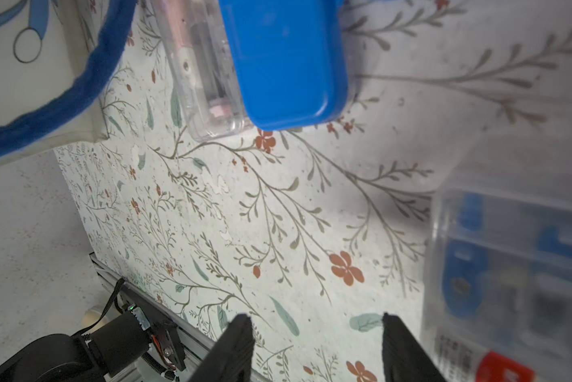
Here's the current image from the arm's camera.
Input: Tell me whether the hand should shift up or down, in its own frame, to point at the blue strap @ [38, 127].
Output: up
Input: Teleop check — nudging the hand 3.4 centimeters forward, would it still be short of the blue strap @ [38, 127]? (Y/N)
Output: Y
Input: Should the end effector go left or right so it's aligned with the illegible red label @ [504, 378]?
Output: right
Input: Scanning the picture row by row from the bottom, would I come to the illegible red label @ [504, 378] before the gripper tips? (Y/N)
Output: Y
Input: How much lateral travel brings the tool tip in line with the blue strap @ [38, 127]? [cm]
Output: left: 14.5 centimeters
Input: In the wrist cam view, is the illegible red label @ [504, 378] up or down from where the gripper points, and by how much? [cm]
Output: down: 0.3 centimeters
